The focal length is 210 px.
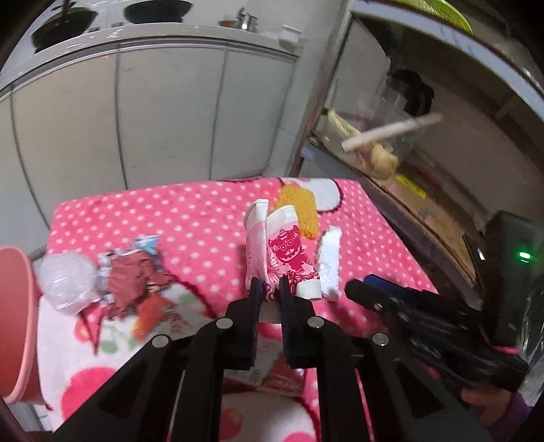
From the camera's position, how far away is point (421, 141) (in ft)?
1.831

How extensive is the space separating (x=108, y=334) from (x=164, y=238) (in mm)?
120

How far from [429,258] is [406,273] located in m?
0.135

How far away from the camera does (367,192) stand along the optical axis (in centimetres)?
39.1

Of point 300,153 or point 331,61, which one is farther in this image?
point 300,153

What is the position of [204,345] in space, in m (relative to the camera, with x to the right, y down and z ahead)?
(-0.023, 0.040, 0.063)

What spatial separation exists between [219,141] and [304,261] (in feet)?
2.811

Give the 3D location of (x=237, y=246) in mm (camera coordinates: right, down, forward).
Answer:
(-36, 17, 229)

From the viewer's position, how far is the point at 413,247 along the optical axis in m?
0.360

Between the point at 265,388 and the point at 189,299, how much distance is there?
0.337 ft

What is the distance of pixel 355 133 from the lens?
408 millimetres

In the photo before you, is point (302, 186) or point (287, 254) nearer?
point (287, 254)

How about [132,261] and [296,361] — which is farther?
[132,261]

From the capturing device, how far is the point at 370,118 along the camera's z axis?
382 mm

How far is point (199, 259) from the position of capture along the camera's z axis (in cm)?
20.5

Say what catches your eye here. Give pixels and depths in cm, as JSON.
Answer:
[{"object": "pink polka-dot blanket", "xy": [190, 221], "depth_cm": 23.4}, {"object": "crushed pink-and-white paper cup", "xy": [282, 255], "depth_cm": 14.1}]

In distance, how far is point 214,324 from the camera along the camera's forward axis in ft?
0.249

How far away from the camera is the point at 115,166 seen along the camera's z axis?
22.86 inches
